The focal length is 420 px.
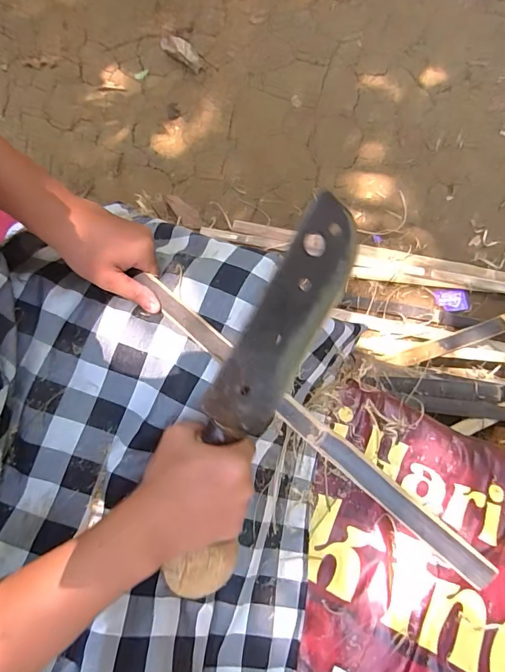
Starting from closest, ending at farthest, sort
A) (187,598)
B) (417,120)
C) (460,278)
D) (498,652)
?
1. (187,598)
2. (498,652)
3. (460,278)
4. (417,120)

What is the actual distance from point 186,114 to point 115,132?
22.2cm

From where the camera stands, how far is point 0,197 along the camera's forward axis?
1.180 ft

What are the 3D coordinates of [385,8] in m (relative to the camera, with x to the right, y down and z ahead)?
(0.424, -1.045, 1.349)

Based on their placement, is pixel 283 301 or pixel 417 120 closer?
pixel 283 301

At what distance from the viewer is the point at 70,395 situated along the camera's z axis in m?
0.41

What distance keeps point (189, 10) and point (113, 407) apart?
5.137ft

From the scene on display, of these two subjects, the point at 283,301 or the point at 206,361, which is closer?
the point at 283,301

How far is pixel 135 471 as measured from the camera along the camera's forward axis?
0.39 m

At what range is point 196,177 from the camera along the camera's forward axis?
1.21m

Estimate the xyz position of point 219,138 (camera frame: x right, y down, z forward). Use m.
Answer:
(-0.098, -0.585, 1.249)

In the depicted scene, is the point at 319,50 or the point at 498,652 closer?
the point at 498,652

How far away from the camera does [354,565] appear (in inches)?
20.36

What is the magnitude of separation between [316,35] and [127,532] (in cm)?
156.4

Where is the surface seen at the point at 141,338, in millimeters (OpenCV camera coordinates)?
(-106, 3, 405)

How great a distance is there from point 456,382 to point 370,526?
0.46m

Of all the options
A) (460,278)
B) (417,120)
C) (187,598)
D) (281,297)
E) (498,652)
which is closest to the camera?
(281,297)

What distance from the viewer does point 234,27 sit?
140.8 centimetres

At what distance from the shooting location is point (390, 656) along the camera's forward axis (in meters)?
0.49

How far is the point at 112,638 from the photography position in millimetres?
348

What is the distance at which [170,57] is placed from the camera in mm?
1343

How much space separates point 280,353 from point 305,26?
1.48 m

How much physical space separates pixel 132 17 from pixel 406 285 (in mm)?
1269
